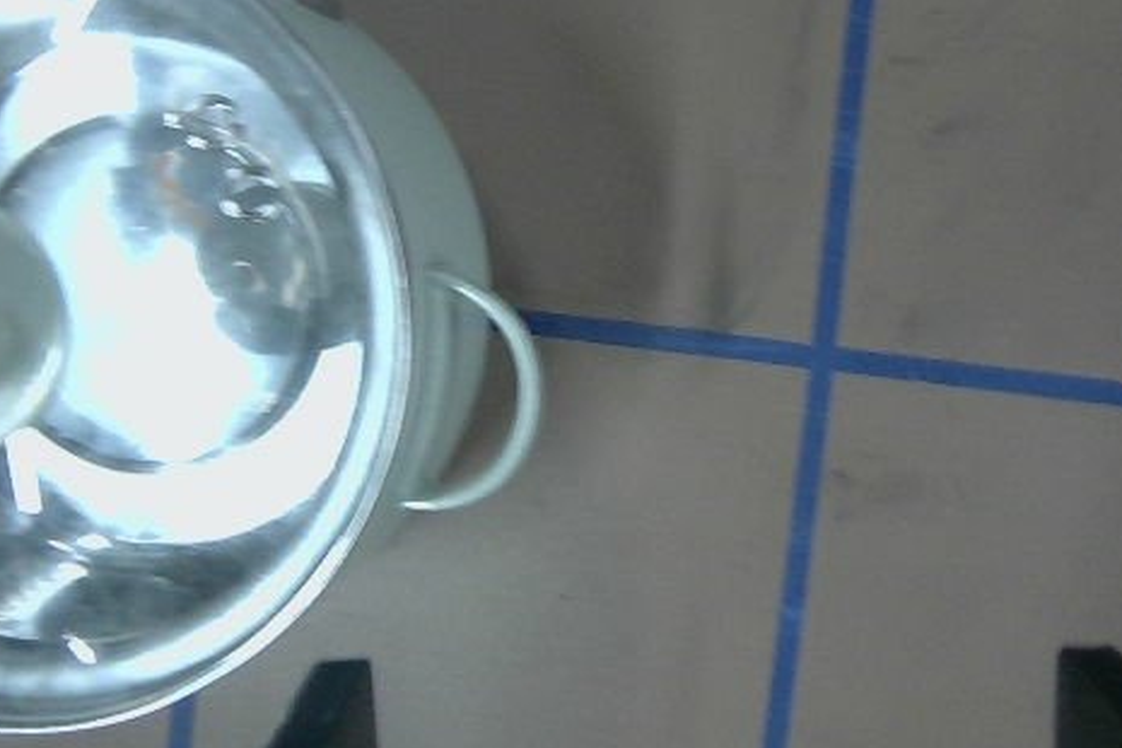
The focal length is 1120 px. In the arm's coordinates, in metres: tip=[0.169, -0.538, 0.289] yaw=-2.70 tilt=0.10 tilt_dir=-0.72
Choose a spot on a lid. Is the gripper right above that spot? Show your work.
Lid: pixel (162, 483)
Going straight down, the gripper lands at: (685, 410)
Offset right in the picture: about -0.182 m
Offset up in the picture: about -0.015 m
Picture right, in the arm's axes = (cos(yaw), sin(yaw)) = (cos(-2.70), sin(-2.70)) = (-0.904, -0.427)
Picture up, in the arm's axes = (-sin(yaw), cos(yaw)) = (0.427, -0.904)
Move = offset right * picture right + offset up * picture up = -0.182 * (-0.904, -0.427) + (-0.015) * (0.427, -0.904) = (0.158, 0.091) m
Goal = tip + move = (0.169, -0.538) + (0.158, 0.091) = (0.327, -0.447) m
Length of the move = sqrt(0.158^2 + 0.091^2) = 0.182 m
Lined up (within 0.02 m)? 0.182 >= 0.02, so no
